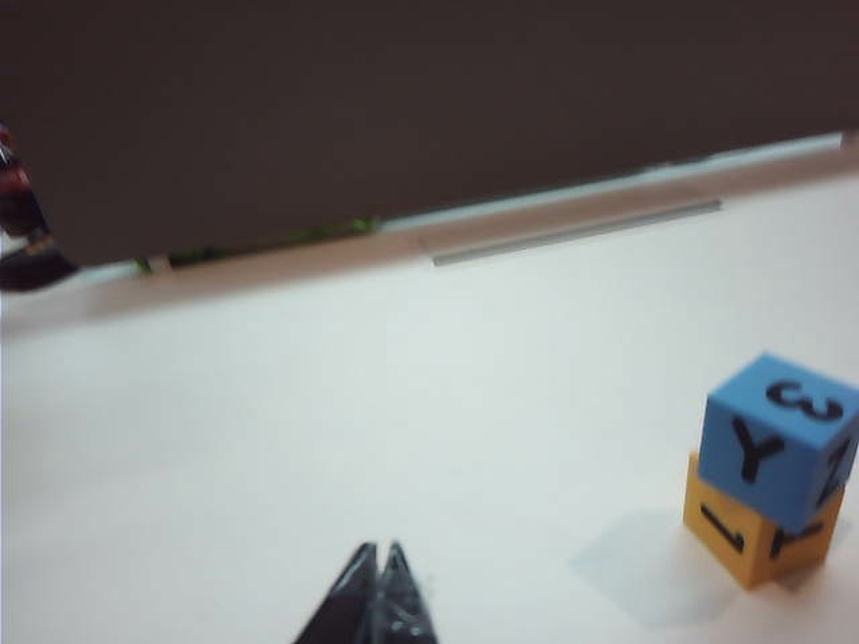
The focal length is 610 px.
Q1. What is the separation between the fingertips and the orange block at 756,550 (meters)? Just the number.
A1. 0.267

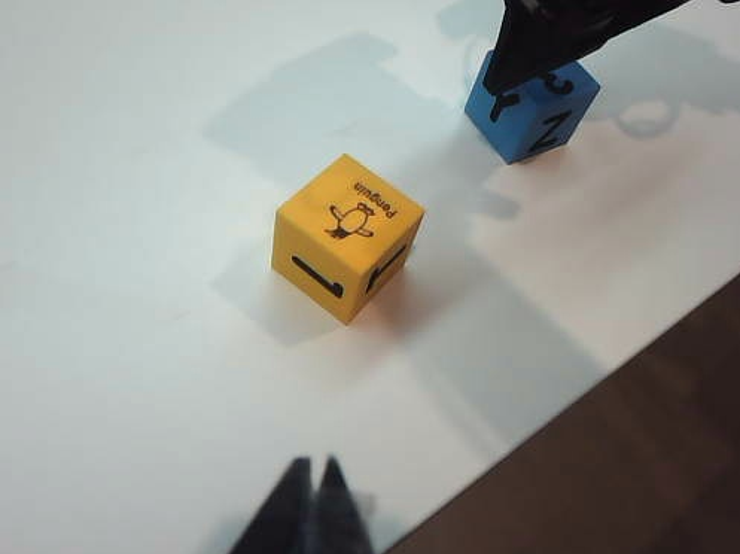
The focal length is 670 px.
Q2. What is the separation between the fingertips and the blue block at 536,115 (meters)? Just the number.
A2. 0.318

